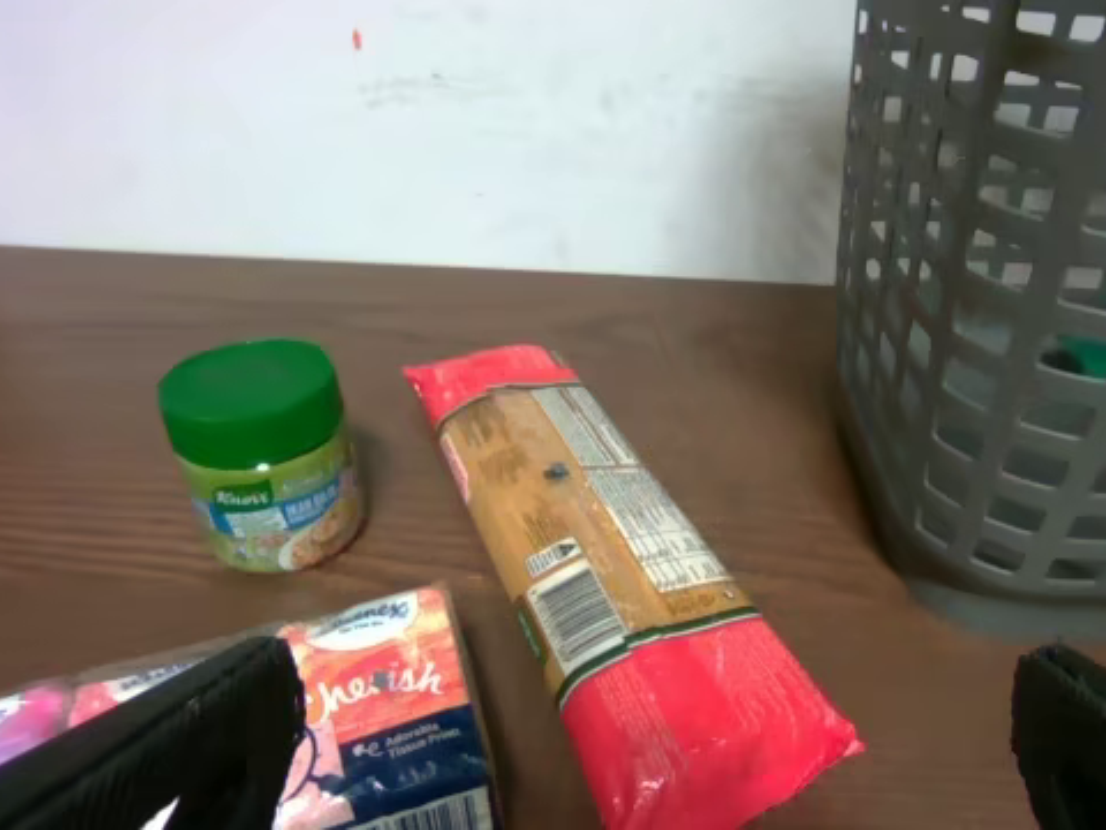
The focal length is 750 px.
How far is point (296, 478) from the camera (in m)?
0.300
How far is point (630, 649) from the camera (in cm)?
26.2
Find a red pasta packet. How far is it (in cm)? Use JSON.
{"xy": [701, 718], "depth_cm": 24.1}
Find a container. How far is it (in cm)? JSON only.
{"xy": [250, 393], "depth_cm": 29.0}
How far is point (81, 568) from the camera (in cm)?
32.0
